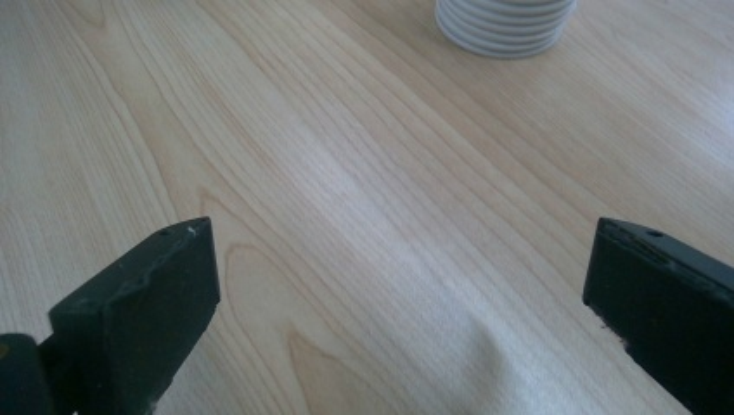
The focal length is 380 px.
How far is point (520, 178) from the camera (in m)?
0.16
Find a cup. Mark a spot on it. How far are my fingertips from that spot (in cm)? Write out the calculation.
Where the fingertips would meet: pixel (396, 229), depth ~ 11.2 cm
Cup: pixel (508, 30), depth ~ 18.5 cm
Forward = object depth - fingertip depth = 18.5 - 11.2 = 7.3 cm
Right of the fingertips ~ 6.1 cm
Down from the fingertips ~ -9.4 cm
Distance = sqrt(forward**2 + right**2 + down**2) = sqrt(7.3**2 + 6.1**2 + (-9.4)**2) = 13.4 cm
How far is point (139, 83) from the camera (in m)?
0.19
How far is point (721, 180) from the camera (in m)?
0.16
